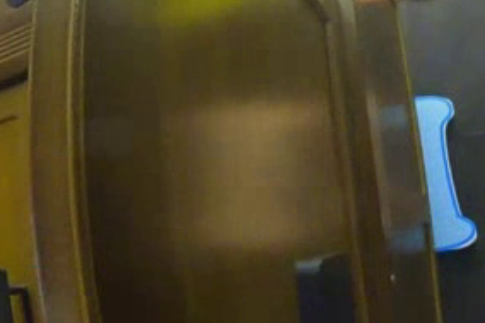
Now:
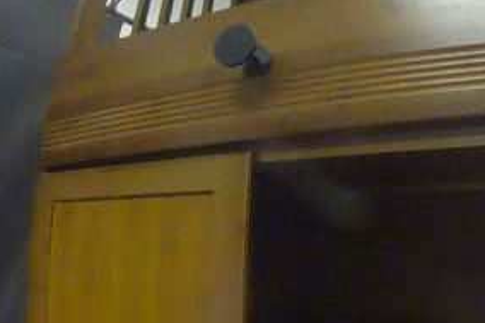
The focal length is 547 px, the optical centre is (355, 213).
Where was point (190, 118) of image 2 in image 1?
out of view
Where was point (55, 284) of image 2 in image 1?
out of view
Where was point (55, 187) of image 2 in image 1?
out of view
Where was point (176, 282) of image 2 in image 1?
out of view
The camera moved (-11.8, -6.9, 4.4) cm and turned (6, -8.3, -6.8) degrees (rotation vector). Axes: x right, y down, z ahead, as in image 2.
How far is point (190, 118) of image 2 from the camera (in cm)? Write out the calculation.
Match in image 1: out of view, so can't triangulate
Depth by eye ≈ 45.2 cm
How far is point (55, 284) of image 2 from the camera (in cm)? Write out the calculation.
Match in image 1: out of view, so can't triangulate
Depth by eye ≈ 49.2 cm
